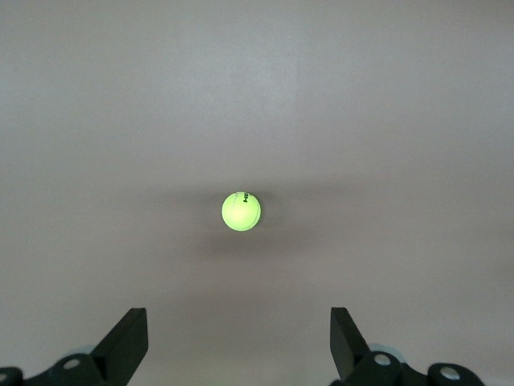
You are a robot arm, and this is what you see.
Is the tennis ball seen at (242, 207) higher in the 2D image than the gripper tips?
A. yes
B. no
A.
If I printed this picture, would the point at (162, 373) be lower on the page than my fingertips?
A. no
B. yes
B.
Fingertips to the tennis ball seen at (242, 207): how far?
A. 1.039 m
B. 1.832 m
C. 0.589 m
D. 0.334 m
D.
